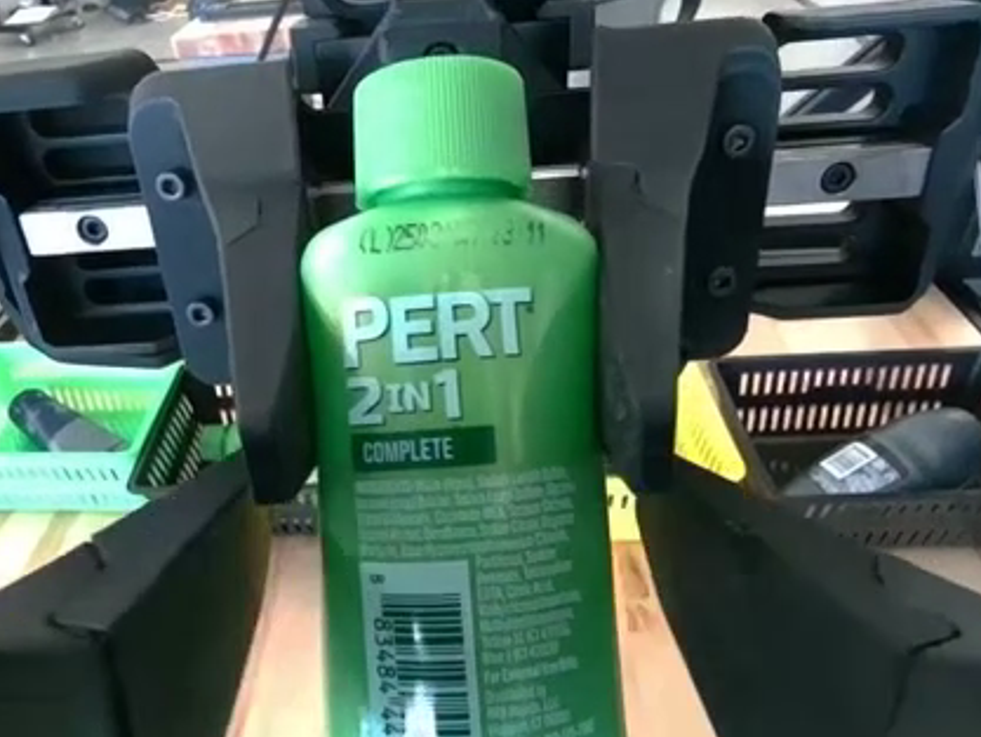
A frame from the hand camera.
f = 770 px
Q1. What's the forward offset of the black bin near (801, 401) from the fingertips along the tool axis? Reply in plain English.
A1. Roughly 312 mm.

Q2. In the wrist view, how should the gripper be shifted to sit in line with the bright green travel bottle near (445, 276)? Reply in plain English.
A2. 4 mm to the left and 36 mm up in the tool frame.

Q3. Lateral shift needed to align the end effector with the black bin near (801, 401)? Reply in plain English.
A3. My estimate is 227 mm to the right.

Q4. What's the distance to the bright green travel bottle from the camera position? Reply in plain English.
A4. About 84 mm.

